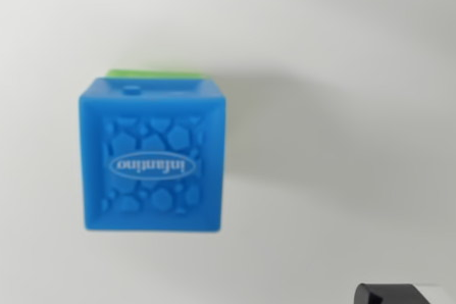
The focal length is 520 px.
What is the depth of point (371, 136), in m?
0.294
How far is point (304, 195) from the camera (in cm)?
30.4
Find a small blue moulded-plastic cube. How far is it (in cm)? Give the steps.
Location: (152, 125)
Edges: (82, 149), (223, 152)
Span in the image = √((223 − 82)² + (152 − 149)²) = 141 px
True span ≈ 5.3 cm
Distance from the camera = focal length × true span ÷ span in the image = 520 × 5.3 ÷ 141 = 19.5 cm
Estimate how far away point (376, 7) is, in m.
0.274
